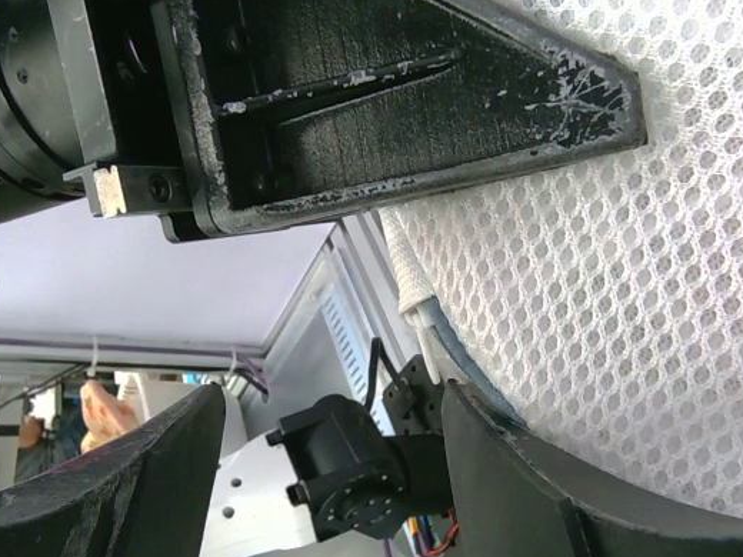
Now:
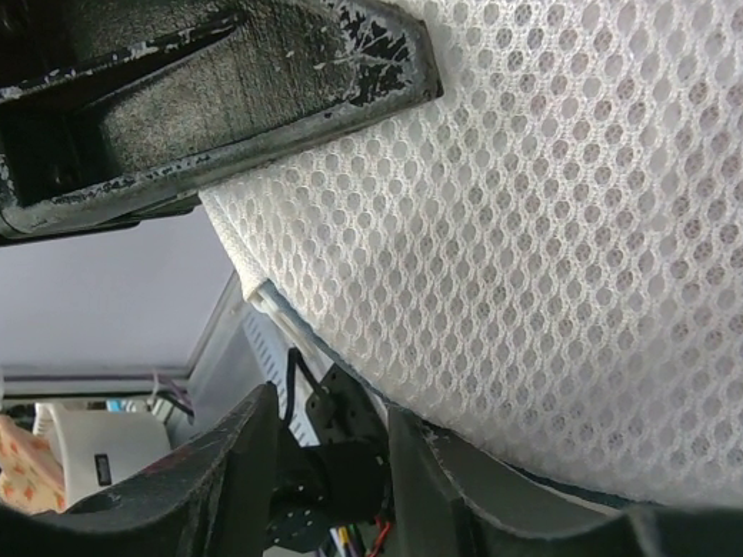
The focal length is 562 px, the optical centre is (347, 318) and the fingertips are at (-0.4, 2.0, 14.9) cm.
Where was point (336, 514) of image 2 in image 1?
[414, 505]
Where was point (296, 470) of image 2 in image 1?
[380, 459]
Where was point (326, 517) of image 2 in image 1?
[405, 507]
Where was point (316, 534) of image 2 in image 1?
[393, 523]
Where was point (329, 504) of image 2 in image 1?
[406, 495]
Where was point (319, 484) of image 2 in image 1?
[400, 475]
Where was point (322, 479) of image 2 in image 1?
[402, 470]
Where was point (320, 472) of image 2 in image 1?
[401, 462]
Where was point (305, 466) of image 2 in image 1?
[387, 456]
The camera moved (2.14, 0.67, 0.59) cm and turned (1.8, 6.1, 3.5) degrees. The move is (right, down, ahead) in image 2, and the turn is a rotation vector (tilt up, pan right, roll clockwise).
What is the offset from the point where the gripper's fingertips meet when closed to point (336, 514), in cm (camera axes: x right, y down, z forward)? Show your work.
In image 1: (414, 505)
Lens distortion: small
Without the rotation = (414, 505) rotated by (-1.8, -6.1, -3.5) degrees = (366, 521)
Parallax in x = 366 - 336 = 30 px
Pixels from centre = 366 - 347 = 19 px
Depth = (focal length · move right - pixels from centre · move ahead) / parallax = (562 · 2.14 - 19 · 0.59) / 30 = (1202.68 - 11.21) / 30 = 1191.47 / 30 = 39.7 cm
Right of the camera = (x - centre x) · depth / focal length = (336 - 347) · 39.7 / 562 = -0.8 cm
Down from the camera = (y - centre y) · depth / focal length = (514 - 318) · 39.7 / 562 = 13.8 cm
From the fingertips = (right, down, depth) - fingertips = (-0.8, 13.8, 39.7) - (-0.4, 2.0, 14.9) = (-0.4, 11.8, 24.8) cm
Would the fingertips close on that exact spot? no
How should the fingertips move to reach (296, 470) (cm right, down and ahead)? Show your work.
In image 1: (380, 459)
Lens distortion: small
Without the rotation = (380, 459) rotated by (-1.8, -6.1, -3.5) degrees = (329, 477)
Parallax in x = 329 - 296 = 33 px
Pixels from centre = 329 - 347 = -18 px
Depth = (focal length · move right - pixels from centre · move ahead) / parallax = (562 · 2.14 - (-18) · 0.59) / 33 = (1202.68 - (-10.62)) / 33 = 1213.3 / 33 = 36.8 cm
Right of the camera = (x - centre x) · depth / focal length = (296 - 347) · 36.8 / 562 = -3.3 cm
Down from the camera = (y - centre y) · depth / focal length = (470 - 318) · 36.8 / 562 = 10.0 cm
From the fingertips = (right, down, depth) - fingertips = (-3.3, 10.0, 36.8) - (-0.4, 2.0, 14.9) = (-2.9, 8.0, 21.9) cm
Would the fingertips close on that exact spot? no
